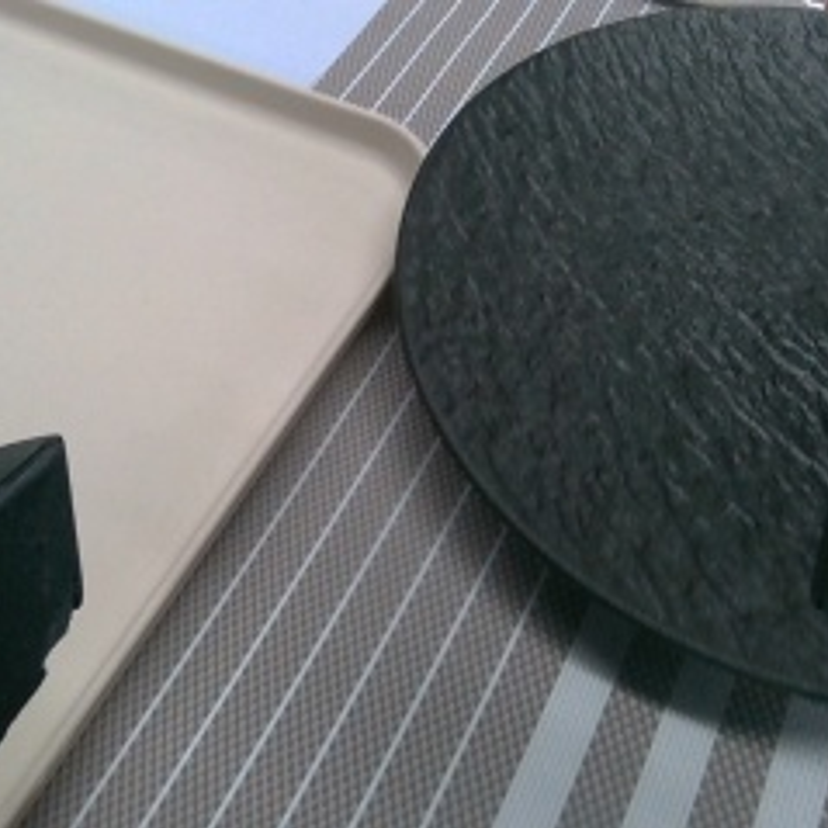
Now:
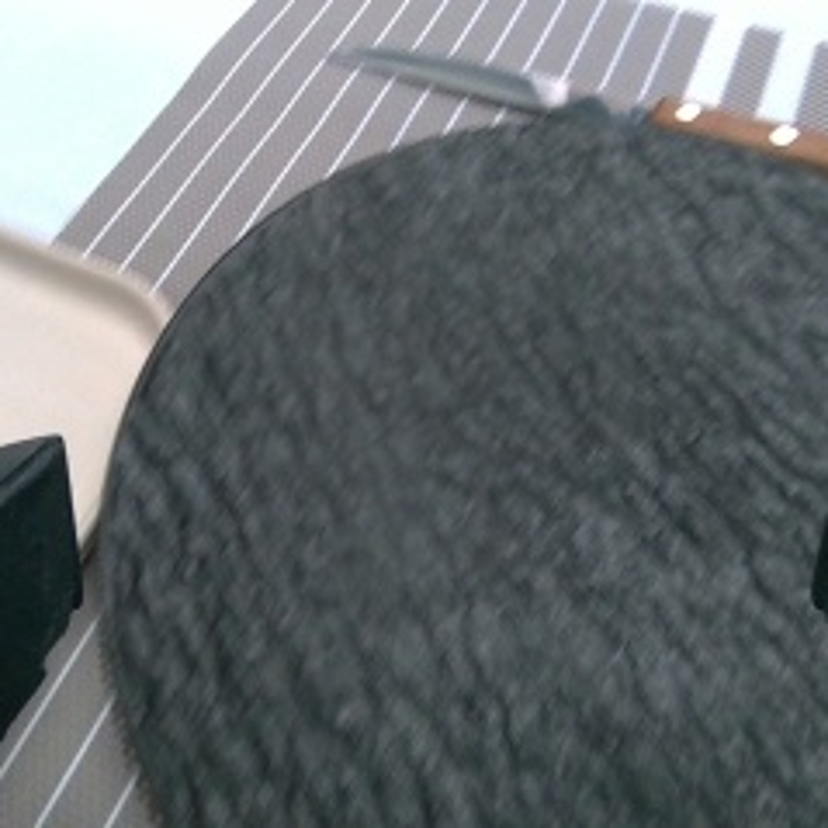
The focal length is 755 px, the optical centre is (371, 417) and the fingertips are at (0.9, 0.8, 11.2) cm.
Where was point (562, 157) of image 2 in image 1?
[753, 34]
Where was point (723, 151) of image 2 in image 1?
out of view
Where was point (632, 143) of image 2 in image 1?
[815, 23]
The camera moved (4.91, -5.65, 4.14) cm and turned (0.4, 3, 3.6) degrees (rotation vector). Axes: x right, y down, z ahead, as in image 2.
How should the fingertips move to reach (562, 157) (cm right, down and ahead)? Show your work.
Same point in image 1: (753, 34)
Lens distortion: small
Corrected for the turn = (753, 34) rotated by (-0.4, -3, -3.6) degrees = (680, 28)
Shift in y = 28 - 157 = -129 px
Pixels from centre = 28 - 417 = -389 px
Depth = (focal length × move down - pixels from centre × move ahead) / shift = (755 × (-5.65) - (-389) × 4.14) / (-129) = (-4265.75 - (-1610.46)) / (-129) = -2655.29 / (-129) = 20.6 cm
Right of the camera = (x - centre x) × depth / focal length = (562 - 371) × 20.6 / 755 = 5.2 cm
Down from the camera = (y - centre y) × depth / focal length = (157 - 417) × 20.6 / 755 = -7.1 cm
From the fingertips = (right, down, depth) - fingertips = (5.2, -7.1, 20.6) - (0.9, 0.8, 11.2) = (4.3, -7.9, 9.4) cm
If I closed now, would that point be between the fingertips? no
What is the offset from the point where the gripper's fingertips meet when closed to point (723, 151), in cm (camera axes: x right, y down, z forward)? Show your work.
Same point in image 1: out of view, so can't triangulate
Depth by eye ≈ 19.5 cm
Right of the camera = (x - centre x) × depth / focal length = (723 - 371) × 19.5 / 755 = 9.1 cm
Down from the camera = (y - centre y) × depth / focal length = (151 - 417) × 19.5 / 755 = -6.9 cm
From the fingertips = (right, down, depth) - fingertips = (9.1, -6.9, 19.5) - (0.9, 0.8, 11.2) = (8.2, -7.7, 8.3) cm
If I closed now, would that point be between the fingertips? no
